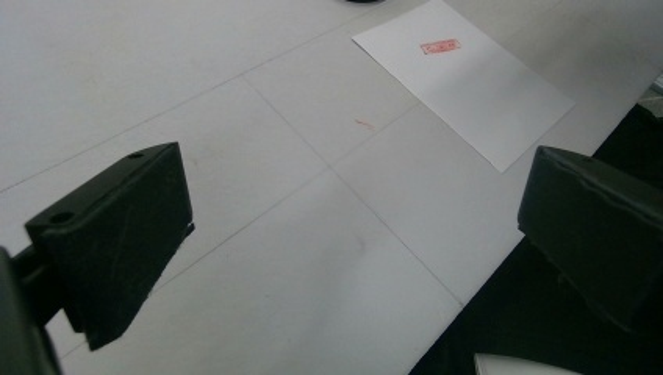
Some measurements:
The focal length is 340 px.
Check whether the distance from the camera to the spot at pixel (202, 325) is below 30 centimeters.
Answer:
Yes.
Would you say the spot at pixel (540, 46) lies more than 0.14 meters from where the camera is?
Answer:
Yes.
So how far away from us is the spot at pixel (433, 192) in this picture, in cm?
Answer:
That's 20.9 centimeters.
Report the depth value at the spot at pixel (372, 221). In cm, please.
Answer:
I'd say 19.5 centimeters.
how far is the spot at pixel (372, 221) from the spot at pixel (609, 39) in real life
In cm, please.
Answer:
30.2 centimeters or so.
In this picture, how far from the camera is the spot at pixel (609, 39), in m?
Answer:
About 0.310 meters from the camera.
